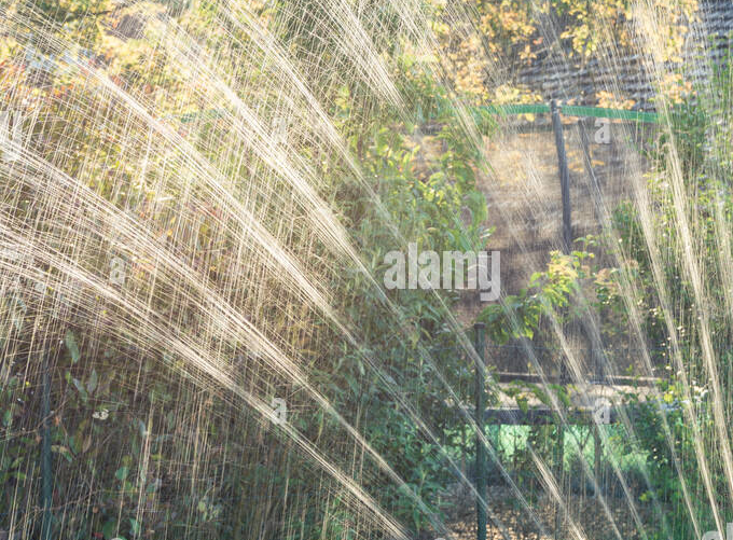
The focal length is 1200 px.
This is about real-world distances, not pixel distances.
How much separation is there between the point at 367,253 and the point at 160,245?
4.60ft

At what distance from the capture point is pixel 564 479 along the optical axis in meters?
8.92

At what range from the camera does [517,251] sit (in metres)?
14.8

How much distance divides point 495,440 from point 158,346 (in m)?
2.76

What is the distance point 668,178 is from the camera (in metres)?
11.6

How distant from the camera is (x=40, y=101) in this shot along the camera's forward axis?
24.8 ft

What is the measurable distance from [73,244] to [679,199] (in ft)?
19.7

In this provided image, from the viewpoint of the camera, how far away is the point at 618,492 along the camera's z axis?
364 inches

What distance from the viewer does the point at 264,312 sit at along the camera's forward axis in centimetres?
764

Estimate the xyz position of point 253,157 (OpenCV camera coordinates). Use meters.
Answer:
(-0.72, -0.72, 7.87)

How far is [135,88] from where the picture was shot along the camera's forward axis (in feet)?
26.7

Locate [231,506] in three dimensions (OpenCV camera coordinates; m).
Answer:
(-0.84, 1.48, 7.52)

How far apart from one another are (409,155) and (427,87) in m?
0.50

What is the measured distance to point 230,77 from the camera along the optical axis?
8.31 m

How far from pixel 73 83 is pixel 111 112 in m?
0.29

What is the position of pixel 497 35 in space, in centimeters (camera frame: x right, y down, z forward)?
(183, -326, 1675)

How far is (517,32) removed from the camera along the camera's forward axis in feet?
54.9

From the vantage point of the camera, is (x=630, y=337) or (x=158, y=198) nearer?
(x=158, y=198)

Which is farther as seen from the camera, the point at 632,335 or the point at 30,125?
the point at 632,335

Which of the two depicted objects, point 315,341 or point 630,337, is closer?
point 315,341

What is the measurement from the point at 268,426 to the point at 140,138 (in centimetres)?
198
